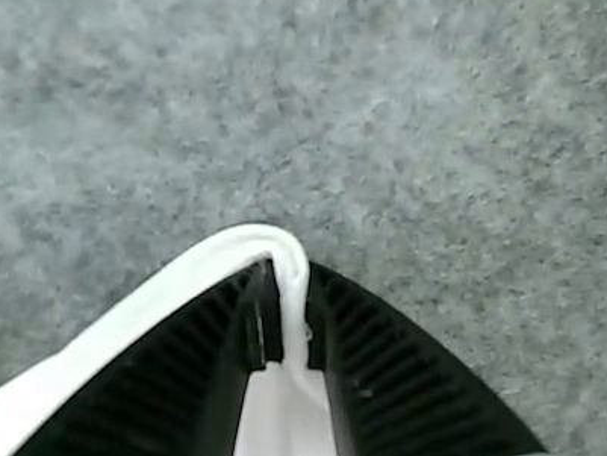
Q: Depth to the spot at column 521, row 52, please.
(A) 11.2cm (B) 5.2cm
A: A
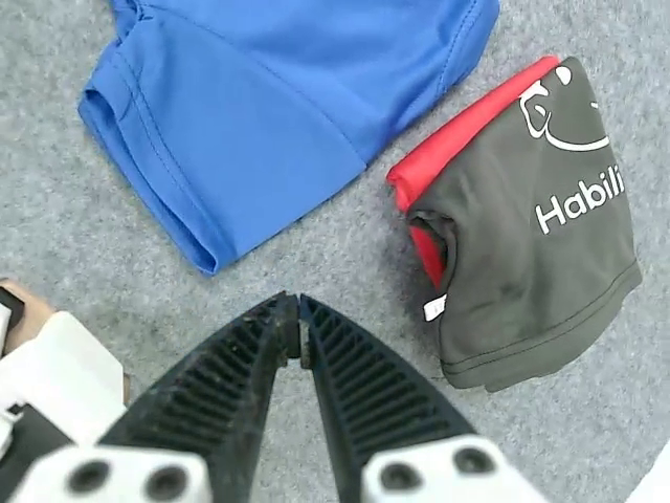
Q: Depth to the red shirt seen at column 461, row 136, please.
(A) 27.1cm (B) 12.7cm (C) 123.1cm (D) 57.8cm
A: A
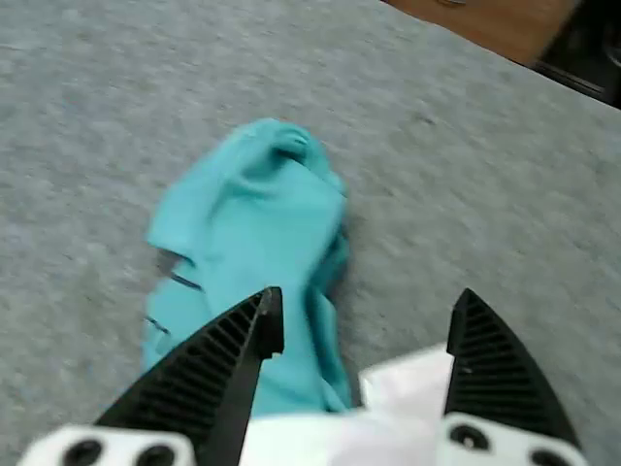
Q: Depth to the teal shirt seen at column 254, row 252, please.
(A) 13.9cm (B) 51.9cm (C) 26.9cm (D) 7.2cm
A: C
